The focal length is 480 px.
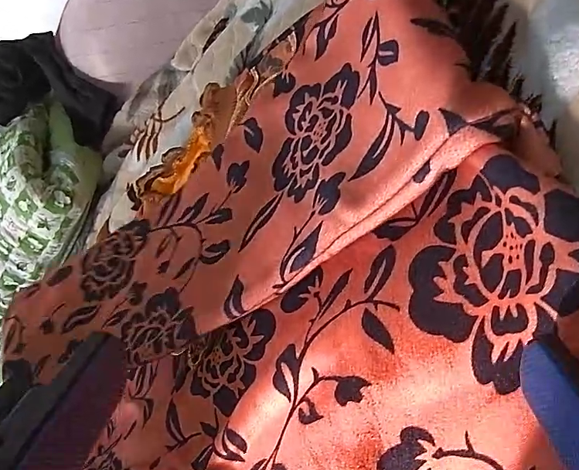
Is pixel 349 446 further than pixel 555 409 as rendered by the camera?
Yes

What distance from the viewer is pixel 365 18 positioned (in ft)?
0.67

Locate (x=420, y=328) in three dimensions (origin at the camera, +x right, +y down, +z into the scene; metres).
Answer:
(0.044, 0.032, 0.154)

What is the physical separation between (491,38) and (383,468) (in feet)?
0.58

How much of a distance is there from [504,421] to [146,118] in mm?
576

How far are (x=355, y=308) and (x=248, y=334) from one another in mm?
80

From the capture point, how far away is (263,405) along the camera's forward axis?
20.4cm

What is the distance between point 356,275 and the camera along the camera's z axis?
0.19 m

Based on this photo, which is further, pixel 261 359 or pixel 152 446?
pixel 152 446

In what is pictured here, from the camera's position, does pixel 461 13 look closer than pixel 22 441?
No

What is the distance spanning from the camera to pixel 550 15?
15.3 centimetres

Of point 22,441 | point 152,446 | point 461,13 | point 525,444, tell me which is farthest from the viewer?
point 152,446

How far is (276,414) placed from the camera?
198mm

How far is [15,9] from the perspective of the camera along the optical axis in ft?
2.42

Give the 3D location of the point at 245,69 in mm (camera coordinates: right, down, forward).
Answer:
(-38, -138, 382)

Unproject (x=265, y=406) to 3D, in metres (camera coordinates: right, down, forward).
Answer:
(-0.011, 0.077, 0.203)

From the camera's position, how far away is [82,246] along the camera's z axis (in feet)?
2.16

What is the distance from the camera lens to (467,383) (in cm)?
13.7

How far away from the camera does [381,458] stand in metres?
0.15

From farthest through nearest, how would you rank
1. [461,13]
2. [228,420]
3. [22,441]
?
[228,420], [461,13], [22,441]

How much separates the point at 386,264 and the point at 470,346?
48 millimetres

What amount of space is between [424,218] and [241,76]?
0.753 feet

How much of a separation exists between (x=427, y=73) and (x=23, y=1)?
882 millimetres
